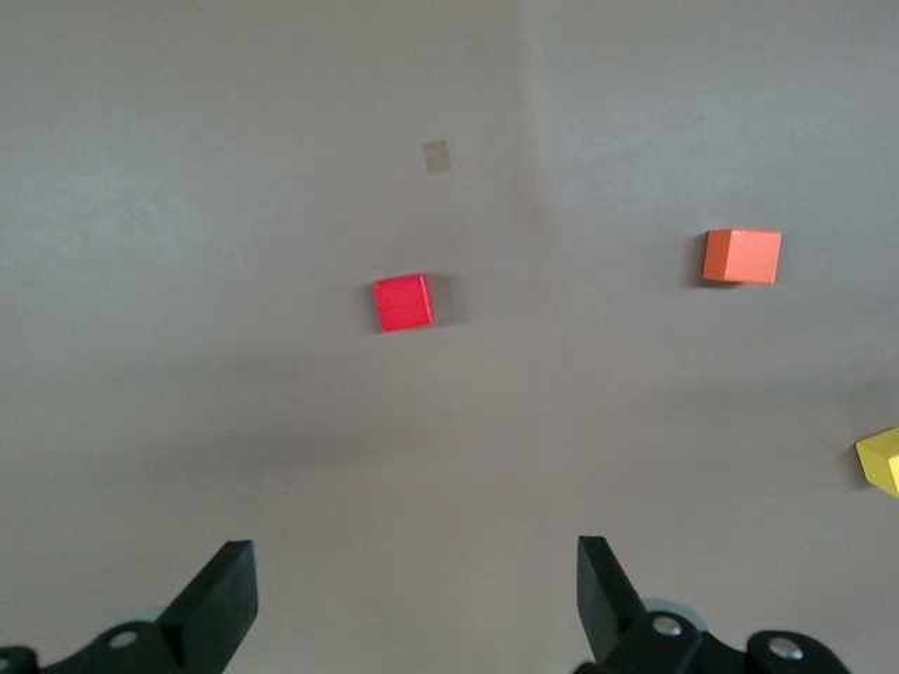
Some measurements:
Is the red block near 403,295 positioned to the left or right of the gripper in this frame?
Left
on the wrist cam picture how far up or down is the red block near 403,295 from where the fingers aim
7.6 centimeters up
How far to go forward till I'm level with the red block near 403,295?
36.7 centimeters
